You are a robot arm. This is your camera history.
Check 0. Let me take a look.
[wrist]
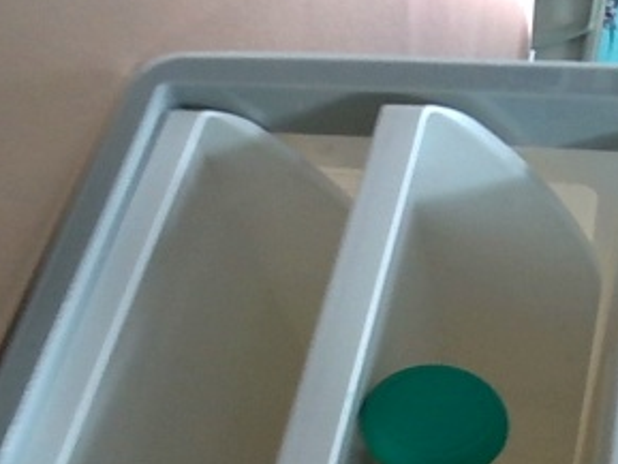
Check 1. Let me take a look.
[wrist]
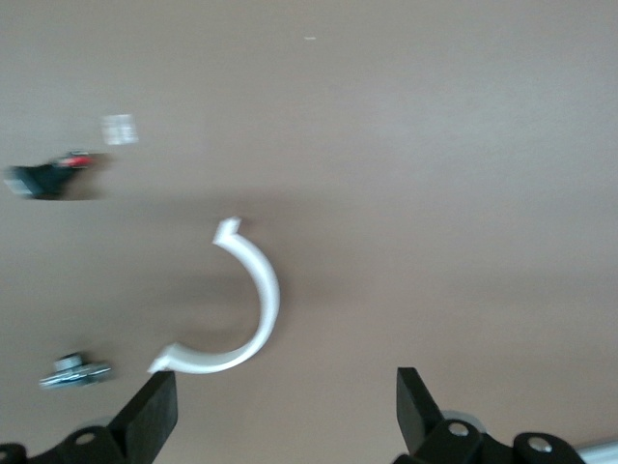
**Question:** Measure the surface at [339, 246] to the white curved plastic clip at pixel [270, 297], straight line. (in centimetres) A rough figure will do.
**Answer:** 9 centimeters

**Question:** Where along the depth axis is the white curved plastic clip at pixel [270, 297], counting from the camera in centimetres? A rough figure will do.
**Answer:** 40 centimeters

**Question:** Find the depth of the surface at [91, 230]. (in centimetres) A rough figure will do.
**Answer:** 41 centimeters

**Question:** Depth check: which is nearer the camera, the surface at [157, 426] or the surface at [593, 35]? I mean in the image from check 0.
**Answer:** the surface at [157, 426]

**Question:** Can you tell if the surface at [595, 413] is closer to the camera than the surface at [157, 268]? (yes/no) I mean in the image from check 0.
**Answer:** yes

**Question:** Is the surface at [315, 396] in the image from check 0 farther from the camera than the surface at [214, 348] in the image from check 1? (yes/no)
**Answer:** no

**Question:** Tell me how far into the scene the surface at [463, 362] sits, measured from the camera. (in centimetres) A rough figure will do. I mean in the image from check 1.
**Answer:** 42 centimeters

